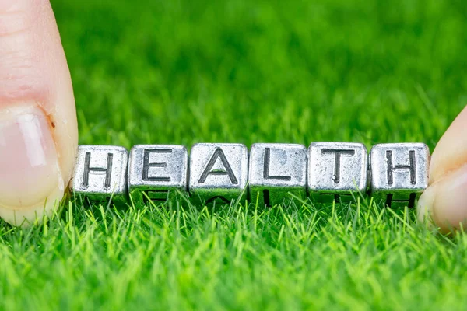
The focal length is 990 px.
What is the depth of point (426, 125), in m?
0.137
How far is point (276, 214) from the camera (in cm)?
11.0
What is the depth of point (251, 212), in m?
0.110
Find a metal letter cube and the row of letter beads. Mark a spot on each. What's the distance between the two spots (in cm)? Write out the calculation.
Metal letter cube: at (398, 172), depth ≈ 10.9 cm
Row of letter beads: at (254, 173), depth ≈ 11.1 cm
Offset across the image ≈ 1.6 cm
Depth offset = 11.1 − 10.9 = 0.2 cm
Total distance = √(offset across the image² + depth offset²) = √(1.6² + 0.2²) = 1.6 cm
